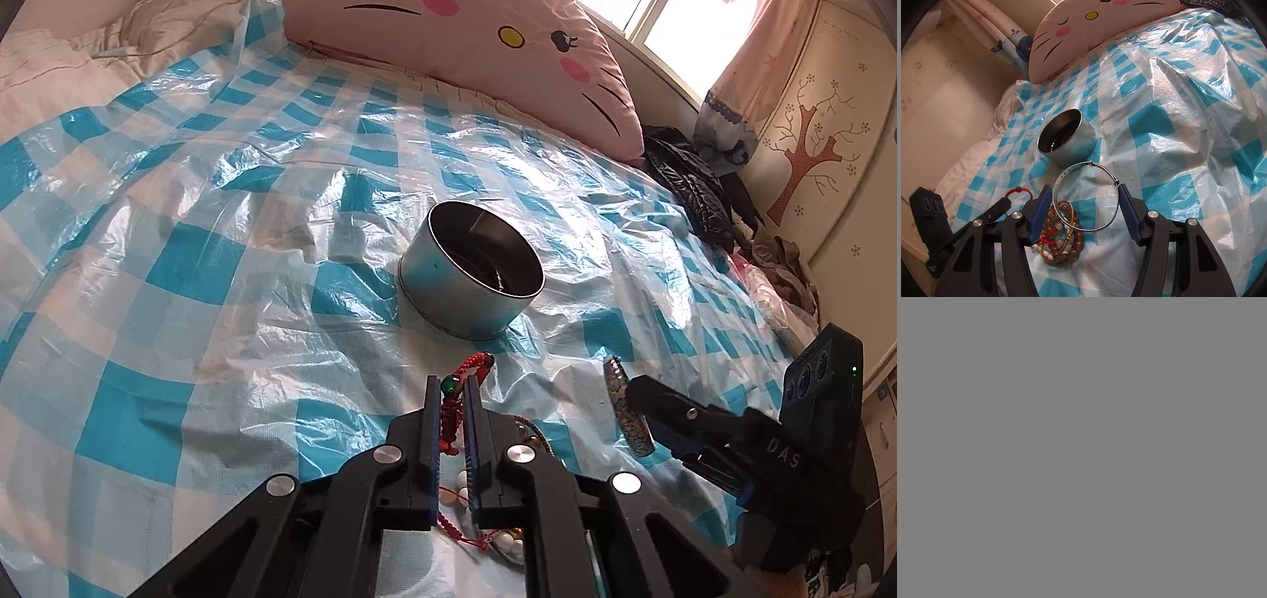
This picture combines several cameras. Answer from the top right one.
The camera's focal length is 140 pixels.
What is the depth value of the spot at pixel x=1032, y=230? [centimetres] 6.9 cm
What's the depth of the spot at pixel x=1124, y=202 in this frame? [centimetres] 9.9 cm
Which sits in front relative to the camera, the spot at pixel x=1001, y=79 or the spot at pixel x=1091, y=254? The spot at pixel x=1091, y=254
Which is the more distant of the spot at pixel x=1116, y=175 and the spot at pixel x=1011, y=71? The spot at pixel x=1011, y=71
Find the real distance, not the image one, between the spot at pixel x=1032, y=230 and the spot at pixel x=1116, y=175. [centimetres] 11.8 cm
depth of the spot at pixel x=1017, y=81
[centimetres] 65.7 cm
